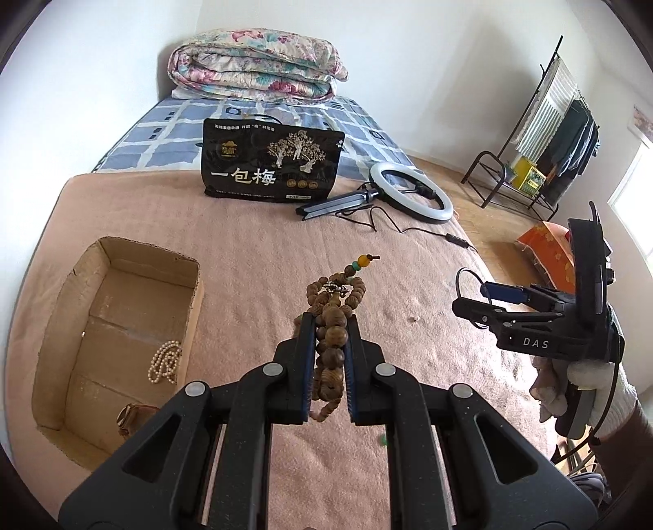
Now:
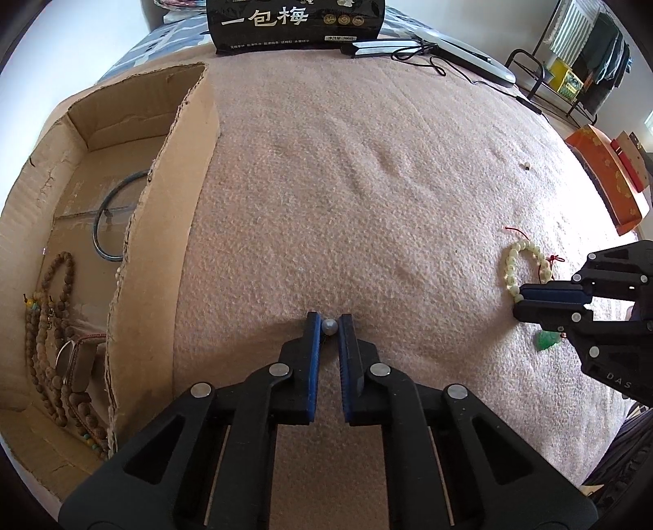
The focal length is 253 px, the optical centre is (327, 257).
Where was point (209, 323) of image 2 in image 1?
hidden
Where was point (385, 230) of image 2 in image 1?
hidden
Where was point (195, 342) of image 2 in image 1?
hidden
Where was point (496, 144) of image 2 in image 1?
[392, 304]
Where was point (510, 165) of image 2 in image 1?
[397, 322]
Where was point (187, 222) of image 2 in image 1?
[188, 357]
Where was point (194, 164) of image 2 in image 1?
[192, 329]
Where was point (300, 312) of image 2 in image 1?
hidden
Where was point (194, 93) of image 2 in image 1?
[194, 298]
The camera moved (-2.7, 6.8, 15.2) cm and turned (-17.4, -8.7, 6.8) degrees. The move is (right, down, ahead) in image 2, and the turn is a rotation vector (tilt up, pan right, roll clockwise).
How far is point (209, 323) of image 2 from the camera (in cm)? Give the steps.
Same point in image 1: hidden, so can't triangulate
Estimated depth ≈ 11.4 cm
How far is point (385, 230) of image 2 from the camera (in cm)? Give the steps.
Same point in image 1: hidden, so can't triangulate
Estimated depth ≈ 14.5 cm
